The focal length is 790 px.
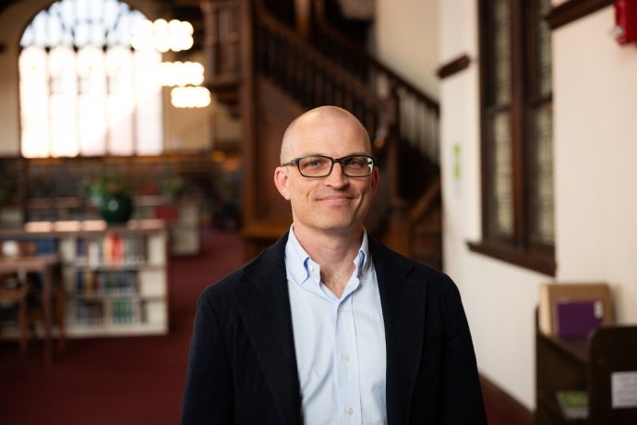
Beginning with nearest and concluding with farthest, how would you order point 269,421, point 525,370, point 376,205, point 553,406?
point 269,421 → point 553,406 → point 525,370 → point 376,205

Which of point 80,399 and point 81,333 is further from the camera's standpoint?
point 81,333

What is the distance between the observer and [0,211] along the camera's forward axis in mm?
15844

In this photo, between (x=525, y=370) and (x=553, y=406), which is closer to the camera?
(x=553, y=406)

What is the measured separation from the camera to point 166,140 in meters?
24.4

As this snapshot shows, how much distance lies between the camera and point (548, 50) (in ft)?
15.1

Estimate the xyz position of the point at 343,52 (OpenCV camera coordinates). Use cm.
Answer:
(33, -208, 1025)

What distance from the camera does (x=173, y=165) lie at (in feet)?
75.4

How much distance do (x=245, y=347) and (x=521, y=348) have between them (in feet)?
11.4

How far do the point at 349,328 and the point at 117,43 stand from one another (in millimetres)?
23372

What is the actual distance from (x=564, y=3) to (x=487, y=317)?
2.28 m

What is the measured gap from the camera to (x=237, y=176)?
2358 cm

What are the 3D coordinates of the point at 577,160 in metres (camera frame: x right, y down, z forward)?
(1.26, -0.25, 3.84)

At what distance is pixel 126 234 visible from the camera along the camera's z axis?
812 cm

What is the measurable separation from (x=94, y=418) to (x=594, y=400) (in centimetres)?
354

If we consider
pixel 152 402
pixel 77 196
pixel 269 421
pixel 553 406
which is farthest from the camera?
pixel 77 196

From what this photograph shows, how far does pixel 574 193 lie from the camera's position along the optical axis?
12.7 feet

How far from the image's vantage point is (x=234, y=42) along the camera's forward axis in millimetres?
8508

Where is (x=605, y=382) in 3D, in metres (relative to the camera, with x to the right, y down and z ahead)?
(1.04, 0.62, 2.87)

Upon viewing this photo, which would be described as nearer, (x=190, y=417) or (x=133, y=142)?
(x=190, y=417)

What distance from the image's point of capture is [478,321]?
5570 millimetres

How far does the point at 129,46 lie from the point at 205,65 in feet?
52.0

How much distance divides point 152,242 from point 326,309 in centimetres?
690
